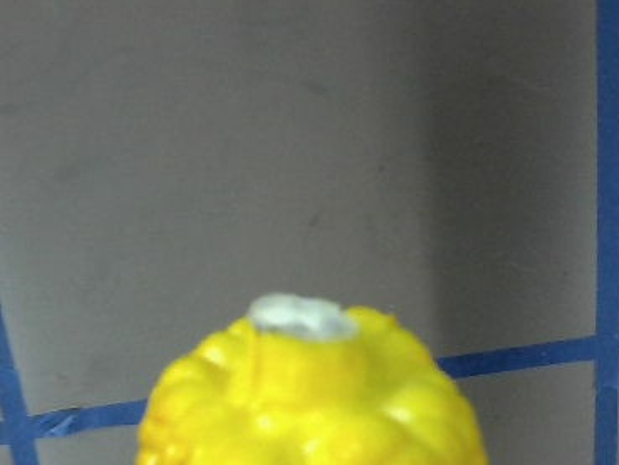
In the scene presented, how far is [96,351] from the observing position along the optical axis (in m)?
0.287

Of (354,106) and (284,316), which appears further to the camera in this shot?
(354,106)

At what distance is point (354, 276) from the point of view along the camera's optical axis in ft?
0.974

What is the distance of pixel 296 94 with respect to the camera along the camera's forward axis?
0.278 metres

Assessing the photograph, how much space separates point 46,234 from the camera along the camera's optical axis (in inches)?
10.82

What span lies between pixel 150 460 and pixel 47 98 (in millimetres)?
196

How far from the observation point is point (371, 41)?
0.278 metres

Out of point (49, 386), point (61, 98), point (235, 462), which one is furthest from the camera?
point (49, 386)

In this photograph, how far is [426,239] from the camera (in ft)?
0.978

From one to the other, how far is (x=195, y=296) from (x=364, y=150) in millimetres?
83

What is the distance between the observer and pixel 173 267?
0.285 meters

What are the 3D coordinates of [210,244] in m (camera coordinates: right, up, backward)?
(-0.037, -0.004, -0.285)

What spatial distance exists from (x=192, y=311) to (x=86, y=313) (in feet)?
0.129

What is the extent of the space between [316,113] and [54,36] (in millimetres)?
94

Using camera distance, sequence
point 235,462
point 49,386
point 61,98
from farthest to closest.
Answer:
1. point 49,386
2. point 61,98
3. point 235,462

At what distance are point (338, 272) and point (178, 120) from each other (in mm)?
82

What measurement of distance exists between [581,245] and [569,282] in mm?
15

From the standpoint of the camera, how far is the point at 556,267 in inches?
12.18

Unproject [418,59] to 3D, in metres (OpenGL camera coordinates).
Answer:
(0.038, 0.061, -0.283)

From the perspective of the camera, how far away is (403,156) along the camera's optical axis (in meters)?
0.290

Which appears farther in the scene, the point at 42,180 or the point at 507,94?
the point at 507,94

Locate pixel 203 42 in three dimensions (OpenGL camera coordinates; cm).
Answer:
(-3.6, 6.5, -26.9)

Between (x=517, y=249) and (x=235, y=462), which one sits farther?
(x=517, y=249)
